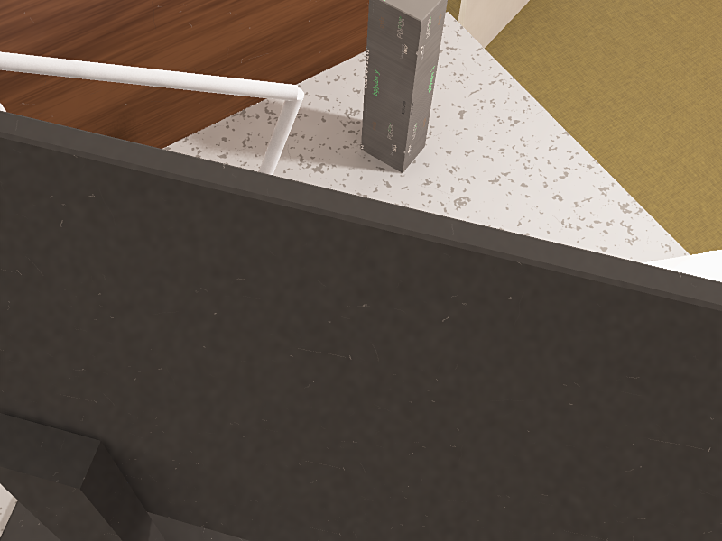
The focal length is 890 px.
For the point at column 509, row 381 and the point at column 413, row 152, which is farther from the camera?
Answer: point at column 413, row 152
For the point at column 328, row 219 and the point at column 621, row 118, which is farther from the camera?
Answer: point at column 621, row 118
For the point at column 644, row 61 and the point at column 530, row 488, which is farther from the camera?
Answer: point at column 644, row 61
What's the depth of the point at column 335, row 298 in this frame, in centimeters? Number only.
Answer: 25
